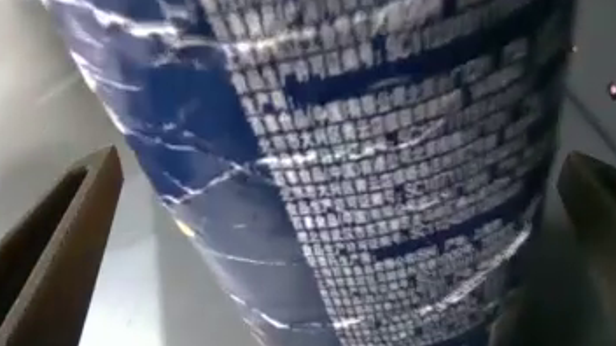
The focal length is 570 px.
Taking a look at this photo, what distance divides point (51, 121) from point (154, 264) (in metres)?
0.09

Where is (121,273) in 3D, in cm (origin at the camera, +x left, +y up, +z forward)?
(6.5, -3.5, 19.9)

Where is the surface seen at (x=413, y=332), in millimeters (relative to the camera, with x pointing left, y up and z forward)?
(-17, -25, 91)

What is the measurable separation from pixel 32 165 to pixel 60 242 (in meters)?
0.15

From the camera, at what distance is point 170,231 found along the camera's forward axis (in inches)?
8.10

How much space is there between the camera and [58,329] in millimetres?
90

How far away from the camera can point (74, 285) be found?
0.10 m

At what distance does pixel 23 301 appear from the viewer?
0.266 feet

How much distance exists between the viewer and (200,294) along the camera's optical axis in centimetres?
19.0

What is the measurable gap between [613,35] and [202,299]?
148mm

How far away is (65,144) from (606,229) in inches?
7.72

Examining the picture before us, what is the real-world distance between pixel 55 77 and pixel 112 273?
107 mm

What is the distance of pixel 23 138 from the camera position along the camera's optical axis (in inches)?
9.37

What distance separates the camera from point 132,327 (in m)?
0.19

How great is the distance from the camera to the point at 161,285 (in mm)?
193

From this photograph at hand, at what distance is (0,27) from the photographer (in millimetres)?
302

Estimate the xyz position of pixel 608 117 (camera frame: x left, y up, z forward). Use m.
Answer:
(-0.094, 0.017, 0.181)
